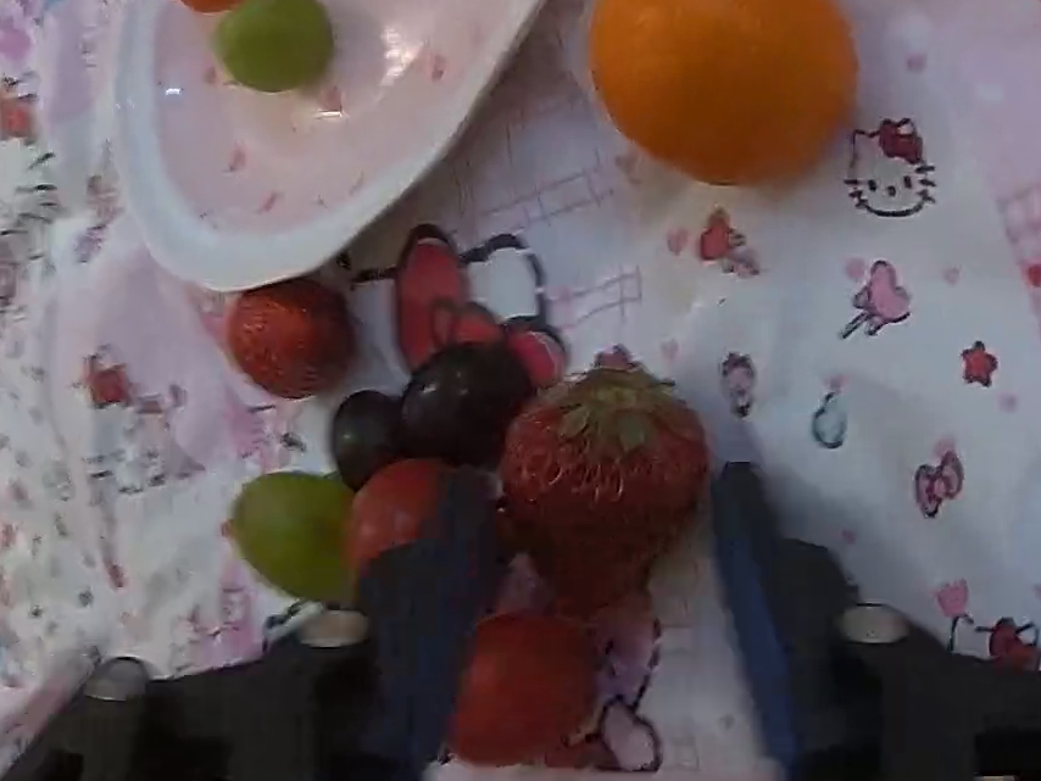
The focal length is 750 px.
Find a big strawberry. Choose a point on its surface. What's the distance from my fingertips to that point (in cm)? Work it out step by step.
Where the fingertips would meet: at (608, 503), depth ≈ 12.9 cm
Big strawberry: at (603, 480), depth ≈ 11.1 cm
Ahead = object depth - fingertip depth = 11.1 - 12.9 = -1.8 cm
Right of the fingertips ≈ -0.1 cm
Down from the fingertips ≈ -0.9 cm
Total distance = √(ahead² + right² + down²) = √((-1.8)² + (-0.1)² + (-0.9)²) = 2.0 cm
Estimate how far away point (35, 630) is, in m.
0.24
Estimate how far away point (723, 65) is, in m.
0.11
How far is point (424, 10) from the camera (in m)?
0.18
